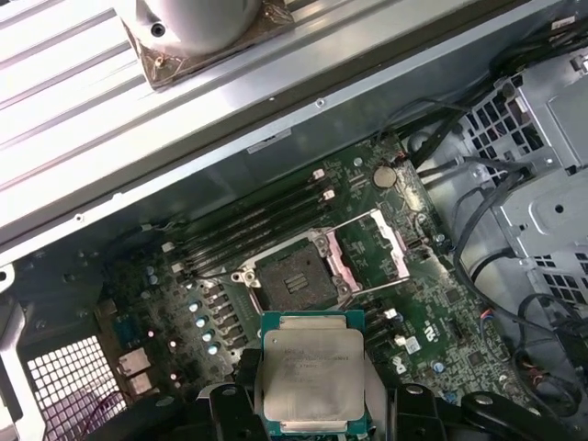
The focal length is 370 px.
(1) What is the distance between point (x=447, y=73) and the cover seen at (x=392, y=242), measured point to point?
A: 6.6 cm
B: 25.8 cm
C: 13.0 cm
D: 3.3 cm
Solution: C
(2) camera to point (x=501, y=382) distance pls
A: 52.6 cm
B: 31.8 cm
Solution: B
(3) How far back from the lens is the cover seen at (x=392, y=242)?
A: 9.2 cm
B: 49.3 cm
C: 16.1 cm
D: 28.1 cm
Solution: D
